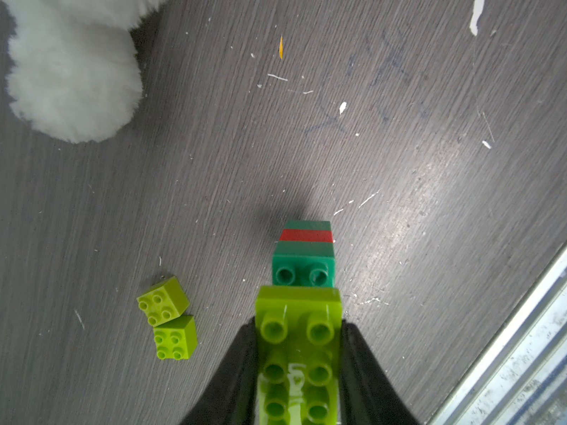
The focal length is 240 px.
Which one is farther, camera-wise: the metal rail seen at column 554, row 294 or the oblong lime green brick seen at column 299, row 305? Answer in a sentence.
=> As for the metal rail seen at column 554, row 294 and the oblong lime green brick seen at column 299, row 305, the farther away is the metal rail.
How far is the metal rail seen at column 554, row 294 from the oblong lime green brick seen at column 299, row 305, in centimeters? Answer in a sentence.
=> The segment joining the metal rail seen at column 554, row 294 and the oblong lime green brick seen at column 299, row 305 has a length of 26.0 centimetres.
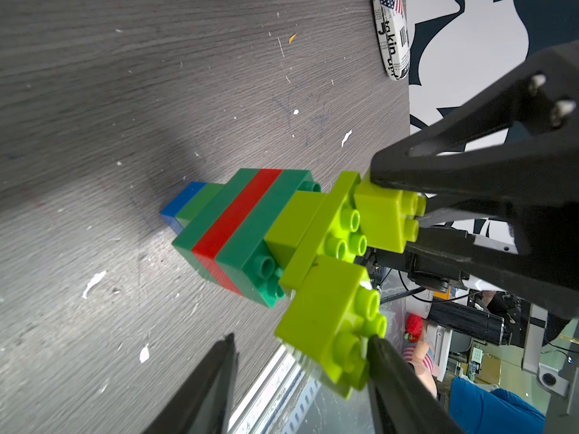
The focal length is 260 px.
Which one is farther, camera-wise: the printed disc seen at column 392, row 29 or the surface at column 337, row 67? Answer in a sentence.
=> As for the printed disc seen at column 392, row 29 and the surface at column 337, row 67, the farther away is the printed disc seen at column 392, row 29.
How far is the surface at column 310, row 49 from the printed disc seen at column 392, row 29, in centimeters? Answer in a sentence.
=> The segment joining the surface at column 310, row 49 and the printed disc seen at column 392, row 29 has a length of 17.8 centimetres.
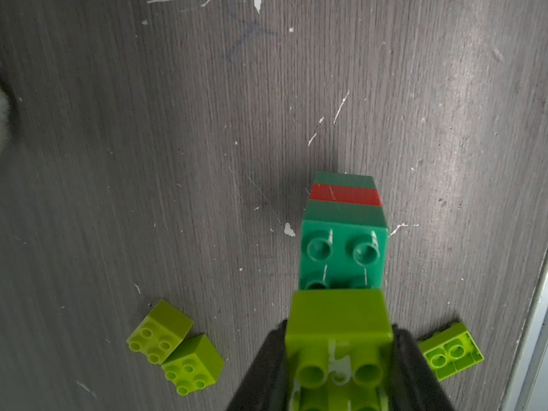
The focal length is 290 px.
Which one is farther, camera-wise: the surface at column 75, row 182 or the square lime-green lego brick seen at column 340, row 325? Answer in a sentence.
=> As for the surface at column 75, row 182 and the square lime-green lego brick seen at column 340, row 325, the farther away is the surface at column 75, row 182.
How far is the square lime-green lego brick seen at column 340, row 325 from the surface at column 75, row 182, in centimeters? Answer in a sentence.
=> The segment joining the square lime-green lego brick seen at column 340, row 325 and the surface at column 75, row 182 has a length of 22.1 centimetres.
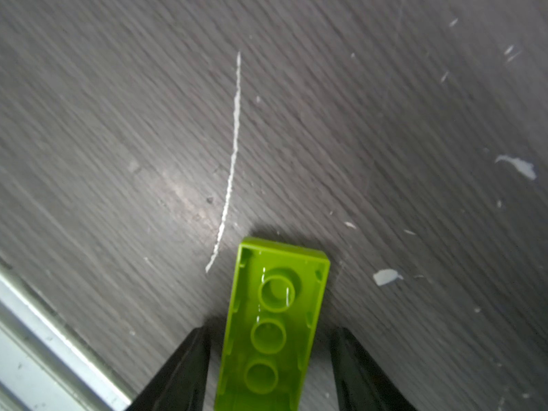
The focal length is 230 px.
How far is the lime brick seen at column 278, row 295 from the surface at column 140, row 332, in centimeters? Answer in a sentence.
=> The segment joining the lime brick seen at column 278, row 295 and the surface at column 140, row 332 has a length of 6.4 centimetres.
